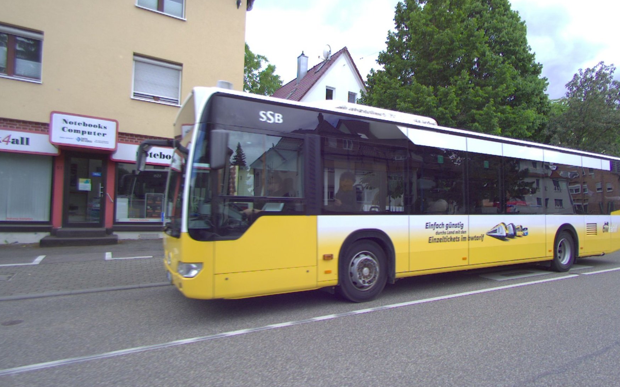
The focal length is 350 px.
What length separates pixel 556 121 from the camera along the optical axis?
1564 cm

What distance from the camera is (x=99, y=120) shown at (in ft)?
32.4

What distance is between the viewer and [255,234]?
4.55 m

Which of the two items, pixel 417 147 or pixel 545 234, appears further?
pixel 545 234

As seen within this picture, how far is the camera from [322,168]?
5196 millimetres

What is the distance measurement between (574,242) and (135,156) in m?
12.6

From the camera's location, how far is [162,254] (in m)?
9.08

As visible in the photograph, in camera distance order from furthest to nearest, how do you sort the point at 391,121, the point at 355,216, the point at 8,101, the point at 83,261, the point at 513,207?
the point at 8,101, the point at 83,261, the point at 513,207, the point at 391,121, the point at 355,216

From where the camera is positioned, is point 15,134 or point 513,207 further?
point 15,134

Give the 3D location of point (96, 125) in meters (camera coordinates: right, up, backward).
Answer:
(-5.96, 1.83, -9.97)

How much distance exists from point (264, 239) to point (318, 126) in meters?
1.71

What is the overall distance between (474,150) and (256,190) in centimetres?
446

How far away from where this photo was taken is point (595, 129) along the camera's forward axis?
14476 mm

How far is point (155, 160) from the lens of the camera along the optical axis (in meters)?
11.3

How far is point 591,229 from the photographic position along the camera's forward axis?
8.71m

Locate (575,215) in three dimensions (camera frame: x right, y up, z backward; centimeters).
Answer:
(652, -52, -835)

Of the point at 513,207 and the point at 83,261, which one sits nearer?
the point at 513,207

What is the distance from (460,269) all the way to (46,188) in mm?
11214

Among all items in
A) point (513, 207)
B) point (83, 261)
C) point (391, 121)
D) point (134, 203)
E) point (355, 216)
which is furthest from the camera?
point (134, 203)

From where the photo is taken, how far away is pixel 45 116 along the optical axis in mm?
10016

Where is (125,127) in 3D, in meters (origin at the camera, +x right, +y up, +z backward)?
(-5.69, 1.94, -10.96)

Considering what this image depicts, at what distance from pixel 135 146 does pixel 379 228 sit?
28.9 feet

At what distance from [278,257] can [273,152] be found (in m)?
1.33
